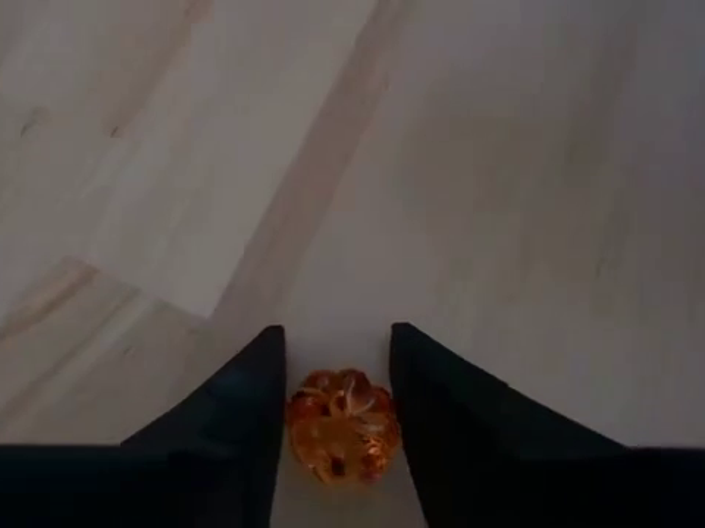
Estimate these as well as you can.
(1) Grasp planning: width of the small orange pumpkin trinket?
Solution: 0.8 in
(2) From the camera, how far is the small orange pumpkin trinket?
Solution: 3.5 in
